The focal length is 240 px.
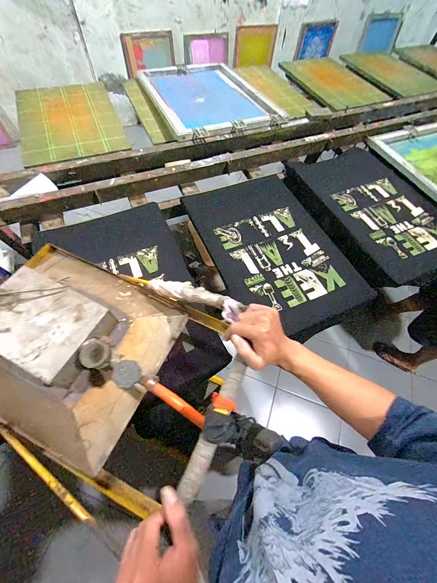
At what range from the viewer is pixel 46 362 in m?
0.386

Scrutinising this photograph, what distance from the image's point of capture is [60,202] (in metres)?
0.777

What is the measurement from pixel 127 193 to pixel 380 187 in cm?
96.0

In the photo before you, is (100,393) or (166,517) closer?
(166,517)

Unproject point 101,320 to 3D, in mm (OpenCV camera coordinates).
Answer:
(-213, 53, 434)

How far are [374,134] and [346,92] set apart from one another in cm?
41.6

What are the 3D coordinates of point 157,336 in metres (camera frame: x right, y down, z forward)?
(-0.136, 0.099, 0.531)

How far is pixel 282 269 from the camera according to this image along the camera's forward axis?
2.402 feet

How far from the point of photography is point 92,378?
0.444m

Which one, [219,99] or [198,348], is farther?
[219,99]

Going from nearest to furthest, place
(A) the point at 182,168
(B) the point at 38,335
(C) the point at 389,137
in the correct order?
(B) the point at 38,335
(A) the point at 182,168
(C) the point at 389,137

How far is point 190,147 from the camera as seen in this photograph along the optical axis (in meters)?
0.949

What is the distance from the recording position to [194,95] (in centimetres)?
125.0

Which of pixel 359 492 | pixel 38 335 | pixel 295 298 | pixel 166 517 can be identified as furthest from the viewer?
pixel 295 298

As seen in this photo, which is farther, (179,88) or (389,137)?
(179,88)

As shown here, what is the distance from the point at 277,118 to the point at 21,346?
1.175 meters

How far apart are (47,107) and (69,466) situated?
4.712 feet

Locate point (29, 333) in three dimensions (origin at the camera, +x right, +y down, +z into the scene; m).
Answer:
(-0.323, 0.072, 0.408)

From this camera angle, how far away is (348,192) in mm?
912

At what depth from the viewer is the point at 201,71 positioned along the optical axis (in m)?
1.308

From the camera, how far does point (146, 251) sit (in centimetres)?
73.5

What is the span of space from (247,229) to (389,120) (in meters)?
0.918

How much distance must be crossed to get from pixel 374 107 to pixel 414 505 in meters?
1.506
